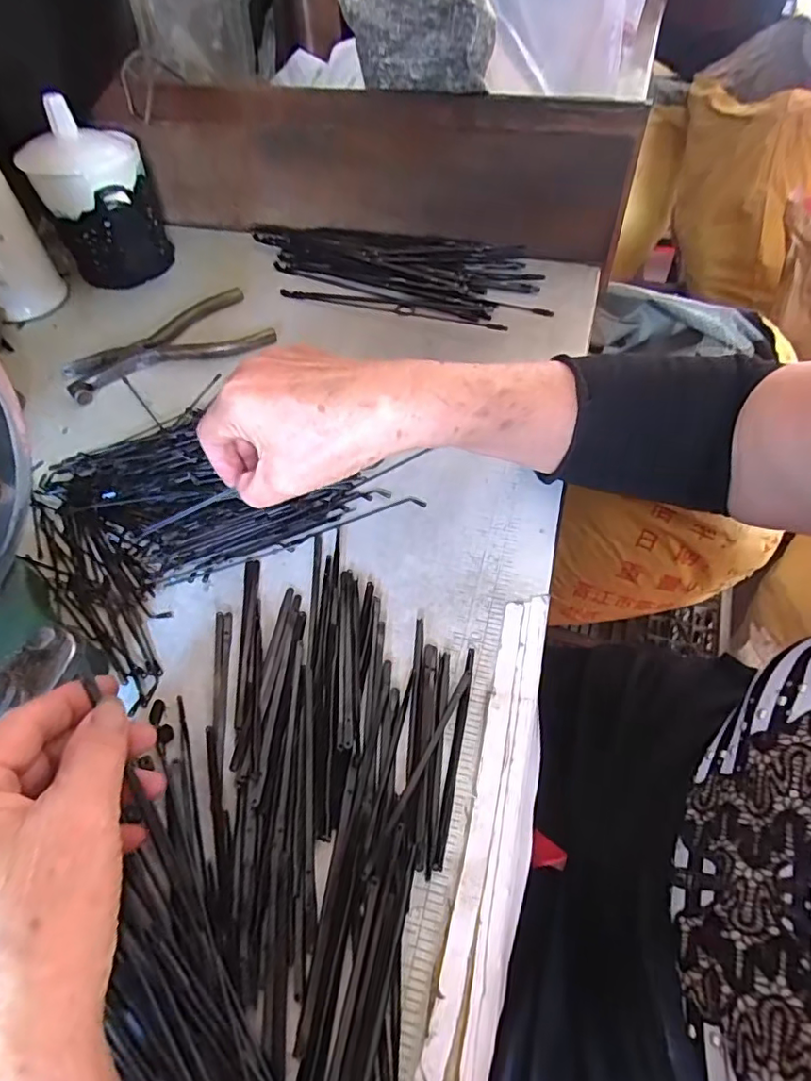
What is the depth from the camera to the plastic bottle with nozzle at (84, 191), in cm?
46.7
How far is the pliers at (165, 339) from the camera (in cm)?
44.4
